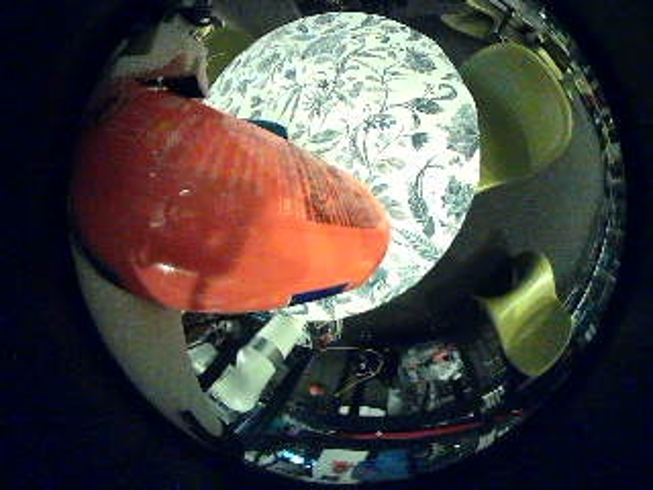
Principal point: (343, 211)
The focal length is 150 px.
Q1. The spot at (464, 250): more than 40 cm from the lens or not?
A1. Yes

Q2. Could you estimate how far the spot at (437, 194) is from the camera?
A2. Around 24.4 cm

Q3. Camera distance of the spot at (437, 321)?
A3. Around 101.5 cm

